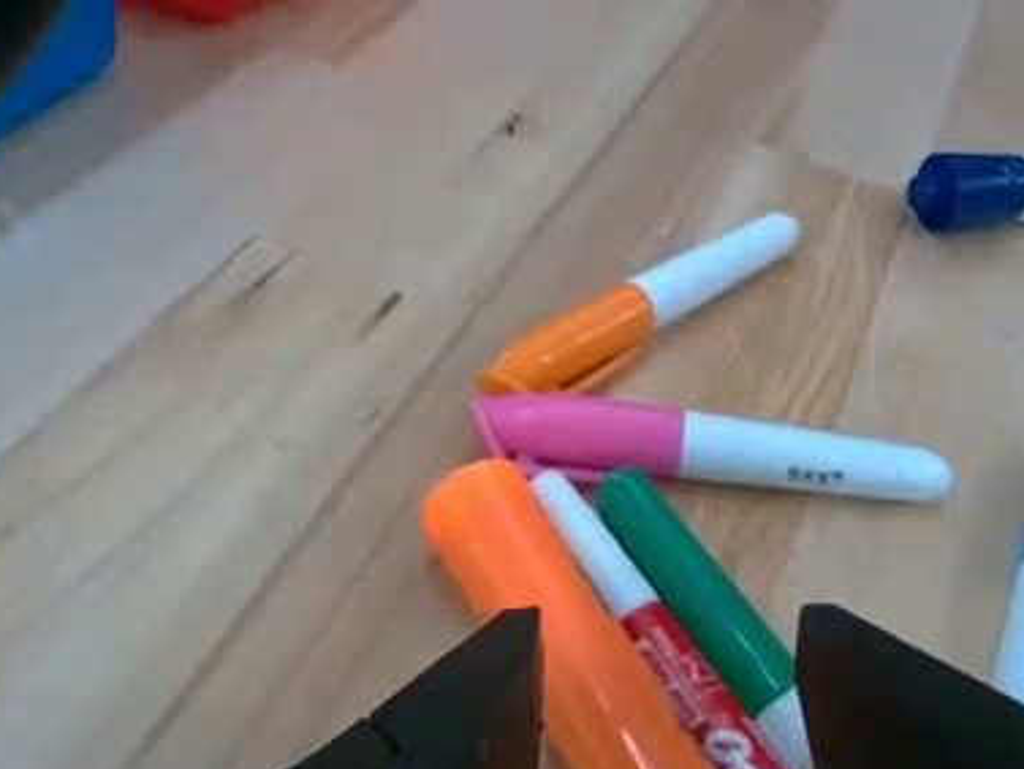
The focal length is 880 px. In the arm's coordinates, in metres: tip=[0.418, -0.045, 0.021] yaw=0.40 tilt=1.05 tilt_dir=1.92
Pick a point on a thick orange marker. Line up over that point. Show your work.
Thick orange marker: pixel (593, 710)
Spot straight below the gripper: (665, 698)
Error right in the image ≈ -0.009 m
Error up in the image ≈ -0.001 m
Image right, in the arm's axes = (cos(yaw), sin(yaw)) = (cos(0.40), sin(0.40)) = (0.921, 0.389)
Image up, in the arm's axes = (-sin(yaw), cos(yaw)) = (-0.389, 0.921)
Move = error right * image right + error up * image up = -0.009 * (0.921, 0.389) + (-0.001) * (-0.389, 0.921) = (-0.008, -0.004) m
Goal = tip + move = (0.418, -0.045) + (-0.008, -0.004) = (0.410, -0.049) m
Length of the move = sqrt((-0.008)^2 + (-0.004)^2) = 0.009 m
Lined up already (within 0.02 m)? 0.009 < 0.02, so yes
